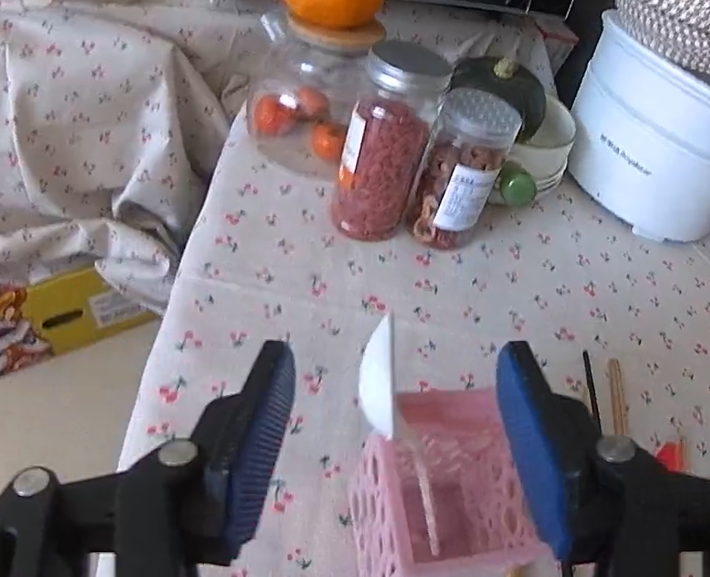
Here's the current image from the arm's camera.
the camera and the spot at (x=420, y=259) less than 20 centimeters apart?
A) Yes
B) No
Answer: B) No
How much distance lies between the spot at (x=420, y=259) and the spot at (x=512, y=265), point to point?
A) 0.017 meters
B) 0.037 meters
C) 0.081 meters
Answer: C) 0.081 meters
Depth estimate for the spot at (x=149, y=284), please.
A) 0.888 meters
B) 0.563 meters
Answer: B) 0.563 meters
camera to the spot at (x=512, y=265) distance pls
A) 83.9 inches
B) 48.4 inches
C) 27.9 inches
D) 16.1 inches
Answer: D) 16.1 inches
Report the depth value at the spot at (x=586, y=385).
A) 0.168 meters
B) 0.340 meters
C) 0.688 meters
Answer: B) 0.340 meters
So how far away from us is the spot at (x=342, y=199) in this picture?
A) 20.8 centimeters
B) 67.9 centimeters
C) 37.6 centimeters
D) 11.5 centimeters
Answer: C) 37.6 centimeters
